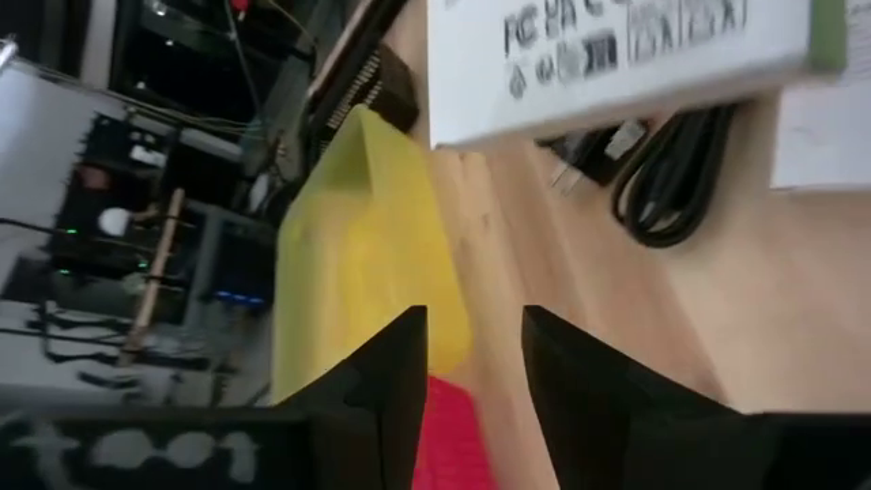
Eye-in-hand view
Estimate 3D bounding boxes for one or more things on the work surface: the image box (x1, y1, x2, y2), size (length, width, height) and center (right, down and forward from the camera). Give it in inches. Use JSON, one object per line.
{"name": "black coiled cable", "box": [612, 105, 736, 249], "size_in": [2.5, 1.6, 1.1], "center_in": [4.3, -1.2, 7.5]}

